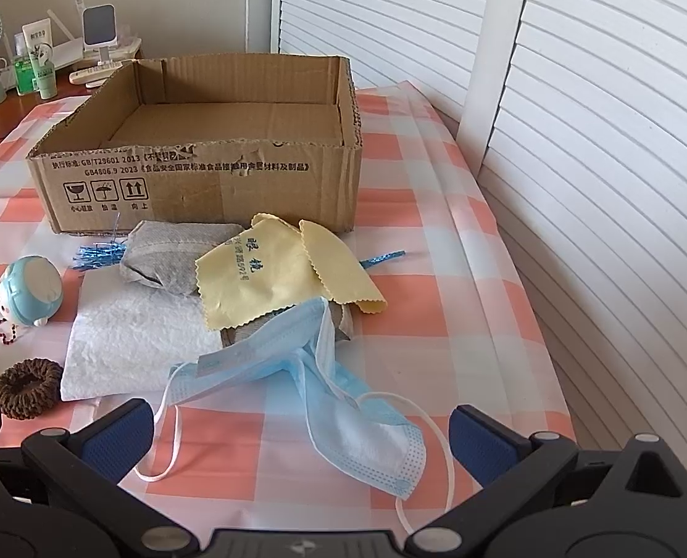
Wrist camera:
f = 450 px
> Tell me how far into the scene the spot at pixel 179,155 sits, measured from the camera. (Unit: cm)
Depth: 29.5 centimetres.
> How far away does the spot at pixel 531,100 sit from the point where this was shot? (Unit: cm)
41.4 centimetres from the camera.
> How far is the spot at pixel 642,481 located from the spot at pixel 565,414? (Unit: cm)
About 20.9 centimetres.
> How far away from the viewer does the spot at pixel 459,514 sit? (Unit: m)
The spot at pixel 459,514 sits about 0.062 metres away.
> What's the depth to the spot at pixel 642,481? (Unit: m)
About 0.073 metres from the camera.
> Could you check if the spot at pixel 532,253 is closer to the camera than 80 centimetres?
yes
